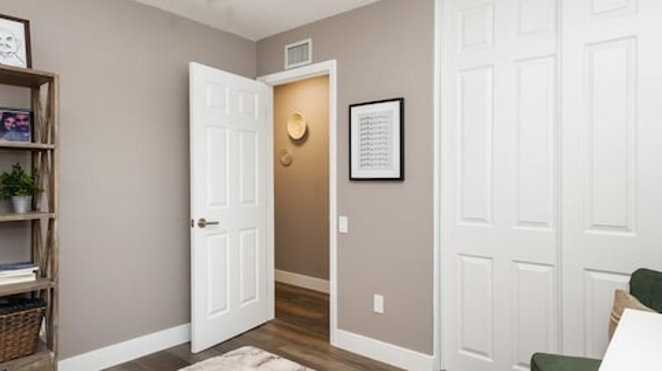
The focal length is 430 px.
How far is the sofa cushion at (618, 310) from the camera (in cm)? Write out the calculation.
Edges: (609, 341), (655, 312)
Actual span ≈ 23.4 cm
Apparent span = sqrt((655 - 609)^2 + (341 - 312)^2) = 54 px
Distance = focal length * actual span / apparent span = 430 * 23.4 / 54 = 186.3 cm
